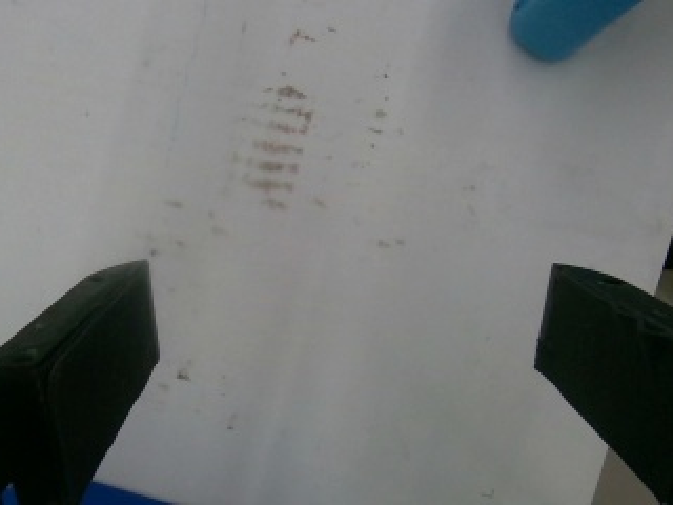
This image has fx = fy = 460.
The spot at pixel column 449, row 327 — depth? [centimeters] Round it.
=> Roughly 28 centimeters from the viewpoint.
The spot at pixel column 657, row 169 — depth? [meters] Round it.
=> That's 0.28 meters.
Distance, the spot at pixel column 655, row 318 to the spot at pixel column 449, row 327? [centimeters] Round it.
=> Somewhere around 21 centimeters.
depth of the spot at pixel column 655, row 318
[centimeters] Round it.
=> About 7 centimeters.
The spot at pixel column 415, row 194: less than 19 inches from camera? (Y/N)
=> Y
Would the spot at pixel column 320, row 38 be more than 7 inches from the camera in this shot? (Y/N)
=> Y
